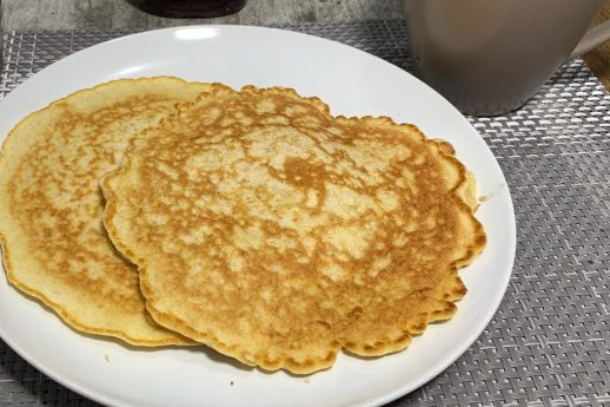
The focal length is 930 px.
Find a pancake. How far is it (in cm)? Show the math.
Position in the image: (292, 228)
Edge pixels: (105, 196), (476, 253)
Span in pixels = sqrt((476 - 105)**2 + (253 - 196)**2) = 375 px
Actual span ~ 15.4 cm
Distance from the camera = focal length * actual span / span in pixels = 930 * 15.4 / 375 = 38.2 cm
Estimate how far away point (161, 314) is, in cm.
35.2
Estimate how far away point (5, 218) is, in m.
0.395
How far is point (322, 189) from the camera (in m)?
0.393
